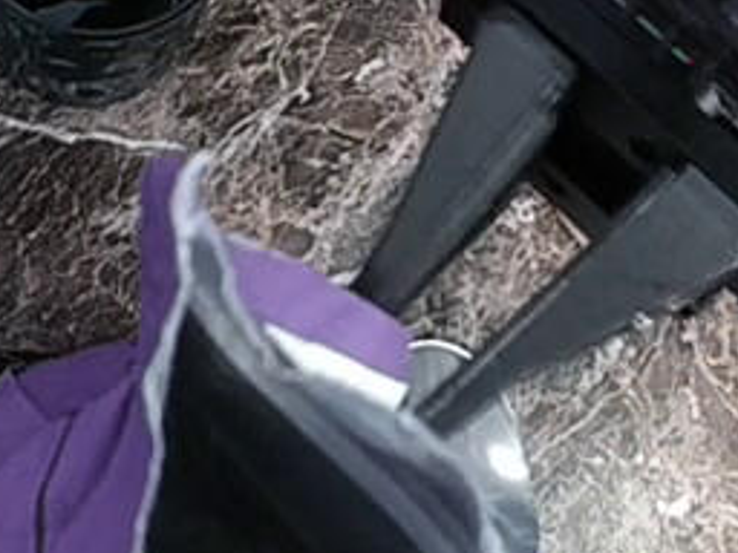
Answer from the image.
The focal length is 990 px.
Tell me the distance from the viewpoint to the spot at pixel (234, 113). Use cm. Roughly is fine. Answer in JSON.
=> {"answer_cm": 38}
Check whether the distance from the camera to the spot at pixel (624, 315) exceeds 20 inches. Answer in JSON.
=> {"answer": false}
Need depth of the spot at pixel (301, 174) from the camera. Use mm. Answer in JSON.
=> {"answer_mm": 390}
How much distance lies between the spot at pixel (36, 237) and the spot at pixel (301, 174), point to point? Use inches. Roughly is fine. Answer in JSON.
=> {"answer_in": 4}
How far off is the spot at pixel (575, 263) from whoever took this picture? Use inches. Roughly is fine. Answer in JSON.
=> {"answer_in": 7}
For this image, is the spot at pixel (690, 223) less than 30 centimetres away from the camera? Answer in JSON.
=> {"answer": true}
